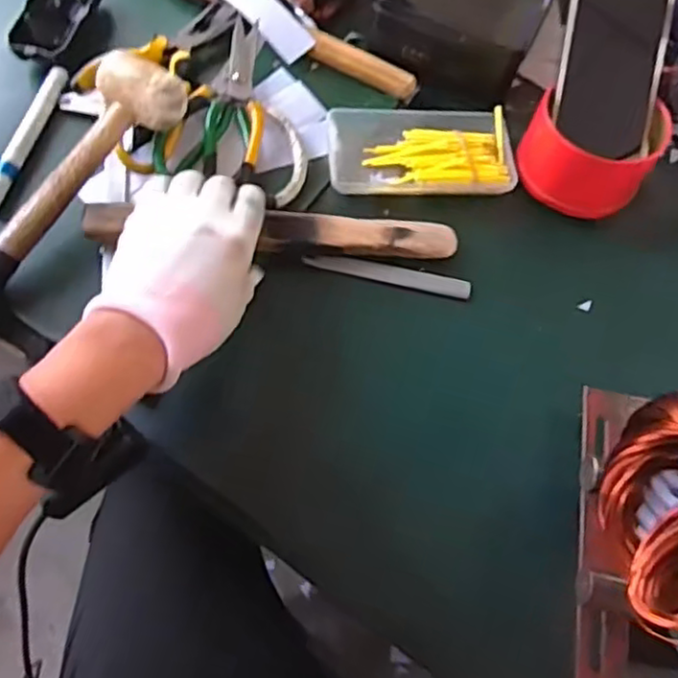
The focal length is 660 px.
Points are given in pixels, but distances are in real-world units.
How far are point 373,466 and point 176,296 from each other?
7.65 inches

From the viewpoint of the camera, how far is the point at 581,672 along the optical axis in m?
0.399

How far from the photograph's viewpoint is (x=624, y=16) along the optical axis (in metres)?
0.512

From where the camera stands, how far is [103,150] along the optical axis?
491 millimetres

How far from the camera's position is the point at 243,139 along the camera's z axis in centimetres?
54.3

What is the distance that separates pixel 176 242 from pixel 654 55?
0.397 metres

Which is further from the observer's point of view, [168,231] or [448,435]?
[448,435]

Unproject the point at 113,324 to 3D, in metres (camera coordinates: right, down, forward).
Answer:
(-0.131, -0.008, 0.383)

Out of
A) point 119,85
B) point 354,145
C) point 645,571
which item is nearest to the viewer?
point 645,571

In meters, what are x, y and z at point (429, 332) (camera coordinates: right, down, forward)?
(0.068, -0.005, 0.507)

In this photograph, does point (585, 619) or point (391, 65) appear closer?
point (585, 619)

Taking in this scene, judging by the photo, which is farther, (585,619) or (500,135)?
(500,135)

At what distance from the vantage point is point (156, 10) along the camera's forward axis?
2.112ft

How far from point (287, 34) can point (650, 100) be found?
0.310m

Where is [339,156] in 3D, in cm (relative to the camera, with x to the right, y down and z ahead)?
(0.1, -15.0, 54.5)

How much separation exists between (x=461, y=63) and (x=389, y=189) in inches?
5.31

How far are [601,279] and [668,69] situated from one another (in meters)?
0.173

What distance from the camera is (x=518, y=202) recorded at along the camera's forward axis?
55.2 centimetres

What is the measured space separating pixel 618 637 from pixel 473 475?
14.4cm

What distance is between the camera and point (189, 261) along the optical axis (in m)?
0.406

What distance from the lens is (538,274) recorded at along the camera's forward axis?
1.722ft

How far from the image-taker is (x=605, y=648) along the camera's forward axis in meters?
0.400

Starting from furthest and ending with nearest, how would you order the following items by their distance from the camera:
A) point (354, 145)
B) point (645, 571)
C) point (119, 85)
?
point (354, 145) → point (119, 85) → point (645, 571)
